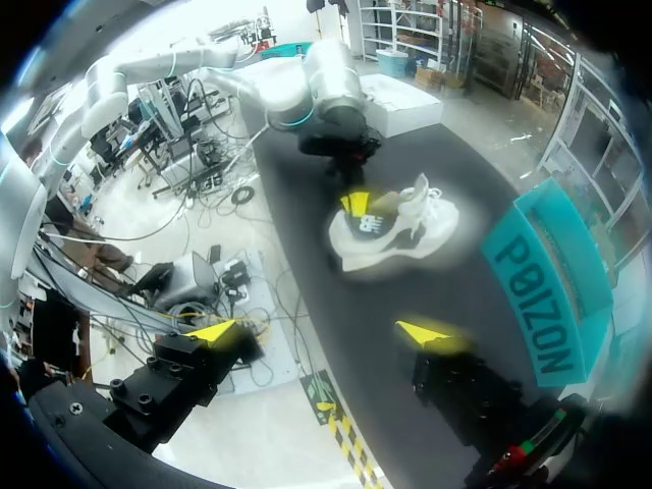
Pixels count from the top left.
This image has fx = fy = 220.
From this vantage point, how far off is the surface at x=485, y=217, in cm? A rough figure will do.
Roughly 43 centimeters.

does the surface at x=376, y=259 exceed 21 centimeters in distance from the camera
yes

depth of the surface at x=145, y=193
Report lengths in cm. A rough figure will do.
204 centimeters from the camera.

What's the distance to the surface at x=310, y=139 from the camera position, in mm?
It's 295 millimeters away.

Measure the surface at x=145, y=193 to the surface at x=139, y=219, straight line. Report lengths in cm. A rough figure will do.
Looks like 48 centimeters.

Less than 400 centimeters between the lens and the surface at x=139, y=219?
yes

